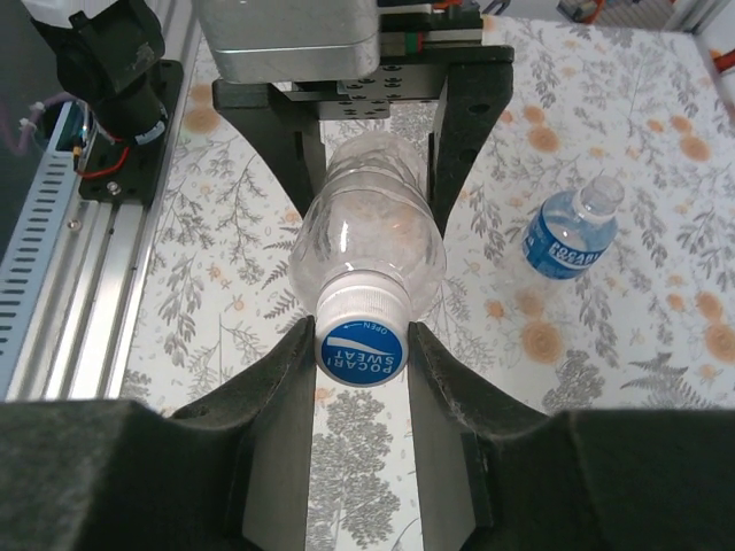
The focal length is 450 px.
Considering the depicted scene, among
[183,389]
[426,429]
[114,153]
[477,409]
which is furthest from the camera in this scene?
[114,153]

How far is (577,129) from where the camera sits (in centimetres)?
56.6

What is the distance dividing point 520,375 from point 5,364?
45.1cm

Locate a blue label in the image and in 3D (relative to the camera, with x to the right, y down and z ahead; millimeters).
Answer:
(556, 255), at (149, -15, 358)

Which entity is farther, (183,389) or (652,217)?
(652,217)

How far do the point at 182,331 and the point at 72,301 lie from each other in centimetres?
10.5

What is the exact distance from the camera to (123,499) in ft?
0.123

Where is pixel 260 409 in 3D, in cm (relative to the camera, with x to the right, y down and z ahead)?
(-1.9, 2.3, 7.7)

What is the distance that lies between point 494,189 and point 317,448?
0.332 meters

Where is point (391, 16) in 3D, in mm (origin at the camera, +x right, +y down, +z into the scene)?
(7, -85, 149)

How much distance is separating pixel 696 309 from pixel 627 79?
340 mm

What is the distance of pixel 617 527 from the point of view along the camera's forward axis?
1.28 inches

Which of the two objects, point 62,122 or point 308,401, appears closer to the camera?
point 308,401

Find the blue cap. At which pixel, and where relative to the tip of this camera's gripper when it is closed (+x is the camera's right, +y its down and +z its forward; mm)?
(362, 349), offset (0, 4, -14)

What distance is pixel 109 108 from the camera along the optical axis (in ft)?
1.394

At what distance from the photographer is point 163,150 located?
0.483 m

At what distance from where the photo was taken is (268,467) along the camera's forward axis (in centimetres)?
7.4

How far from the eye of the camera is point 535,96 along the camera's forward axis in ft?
1.921

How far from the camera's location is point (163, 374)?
0.387 metres
